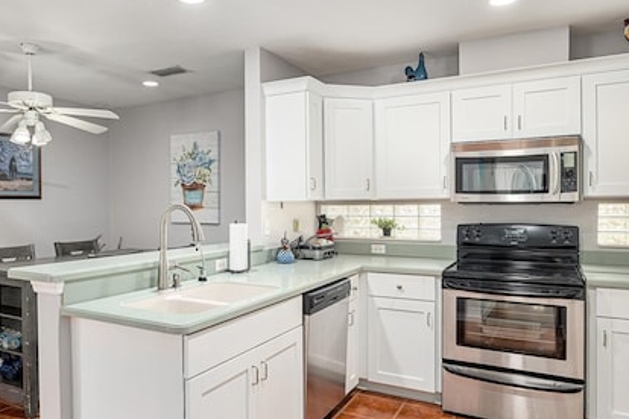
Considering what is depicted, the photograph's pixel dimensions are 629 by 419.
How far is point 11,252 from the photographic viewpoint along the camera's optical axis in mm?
3844

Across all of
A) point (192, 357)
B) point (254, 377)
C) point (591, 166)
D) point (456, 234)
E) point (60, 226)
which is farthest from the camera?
point (60, 226)

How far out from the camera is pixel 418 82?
3.72 metres

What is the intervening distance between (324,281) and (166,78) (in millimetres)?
2664

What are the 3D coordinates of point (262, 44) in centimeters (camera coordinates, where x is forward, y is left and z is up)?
(356, 39, 120)

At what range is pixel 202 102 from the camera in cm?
527

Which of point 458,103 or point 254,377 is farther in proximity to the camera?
point 458,103

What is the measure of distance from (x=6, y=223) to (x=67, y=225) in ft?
2.47

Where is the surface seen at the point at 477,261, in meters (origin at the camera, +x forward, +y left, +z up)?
(3.70, -1.18, -0.38)

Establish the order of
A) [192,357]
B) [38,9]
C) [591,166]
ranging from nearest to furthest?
[192,357], [38,9], [591,166]

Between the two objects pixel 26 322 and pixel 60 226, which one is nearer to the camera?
pixel 26 322

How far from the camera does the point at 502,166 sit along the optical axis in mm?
3466

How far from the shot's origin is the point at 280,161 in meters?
3.65

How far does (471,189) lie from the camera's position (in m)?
3.54

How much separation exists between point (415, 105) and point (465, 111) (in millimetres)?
364

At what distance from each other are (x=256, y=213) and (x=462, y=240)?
1.57 metres

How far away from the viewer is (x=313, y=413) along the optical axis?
9.39ft

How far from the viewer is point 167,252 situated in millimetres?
2707

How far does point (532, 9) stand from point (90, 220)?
488 cm

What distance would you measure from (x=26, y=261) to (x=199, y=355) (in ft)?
8.21

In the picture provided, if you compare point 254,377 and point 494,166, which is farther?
point 494,166

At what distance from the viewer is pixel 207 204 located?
5212mm

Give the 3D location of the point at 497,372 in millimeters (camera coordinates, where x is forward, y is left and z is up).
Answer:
(3155, -1123, -1012)
